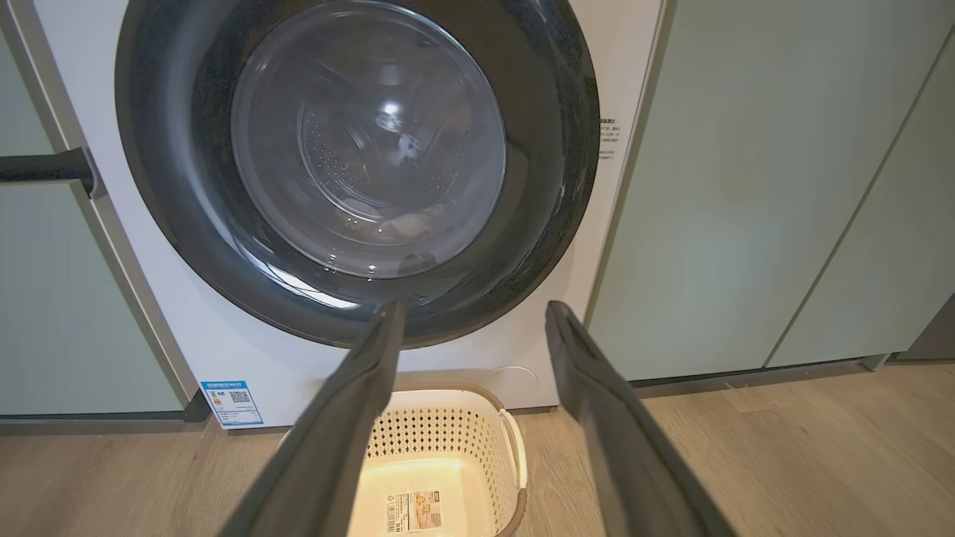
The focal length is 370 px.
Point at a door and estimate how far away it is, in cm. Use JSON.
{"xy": [172, 187], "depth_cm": 36.4}
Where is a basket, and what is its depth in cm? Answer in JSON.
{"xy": [448, 441], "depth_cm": 58.9}
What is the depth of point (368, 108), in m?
0.388
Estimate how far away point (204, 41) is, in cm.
31.8
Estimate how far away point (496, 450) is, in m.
0.523
